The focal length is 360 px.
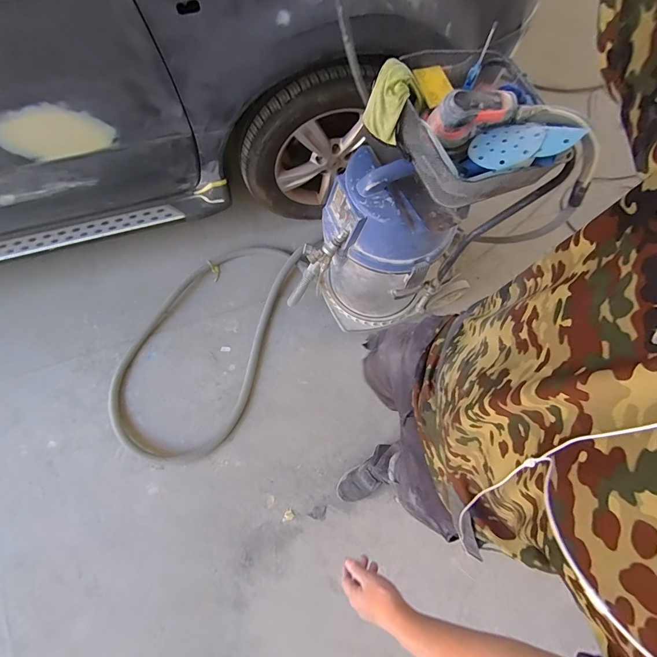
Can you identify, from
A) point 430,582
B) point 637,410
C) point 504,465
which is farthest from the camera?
point 430,582

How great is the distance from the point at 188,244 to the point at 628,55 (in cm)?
147.4

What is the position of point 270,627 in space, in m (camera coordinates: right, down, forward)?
(-0.189, 0.979, 1.192)

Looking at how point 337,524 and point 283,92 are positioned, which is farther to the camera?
point 337,524

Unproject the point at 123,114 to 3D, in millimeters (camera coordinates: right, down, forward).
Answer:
(-535, -557, 949)

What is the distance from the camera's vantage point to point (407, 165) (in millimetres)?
859

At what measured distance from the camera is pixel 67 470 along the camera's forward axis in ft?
4.242

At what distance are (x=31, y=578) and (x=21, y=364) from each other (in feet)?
2.478

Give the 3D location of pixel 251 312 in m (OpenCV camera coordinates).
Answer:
(-0.313, -0.067, 1.486)

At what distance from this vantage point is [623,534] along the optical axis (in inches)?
8.16

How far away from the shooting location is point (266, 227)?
1570mm

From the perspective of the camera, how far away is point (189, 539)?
125.6 centimetres

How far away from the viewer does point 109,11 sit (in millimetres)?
761

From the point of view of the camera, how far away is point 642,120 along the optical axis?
262mm

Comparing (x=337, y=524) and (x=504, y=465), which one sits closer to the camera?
(x=504, y=465)

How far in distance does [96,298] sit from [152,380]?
1.393ft

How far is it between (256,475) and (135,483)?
43.2cm

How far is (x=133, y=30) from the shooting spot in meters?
0.800

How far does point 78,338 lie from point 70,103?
0.899 m

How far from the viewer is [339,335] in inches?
57.10

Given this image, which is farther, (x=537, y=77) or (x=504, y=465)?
(x=537, y=77)

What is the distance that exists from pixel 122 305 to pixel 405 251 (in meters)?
1.176

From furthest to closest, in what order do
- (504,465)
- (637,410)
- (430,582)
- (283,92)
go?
1. (430,582)
2. (283,92)
3. (504,465)
4. (637,410)
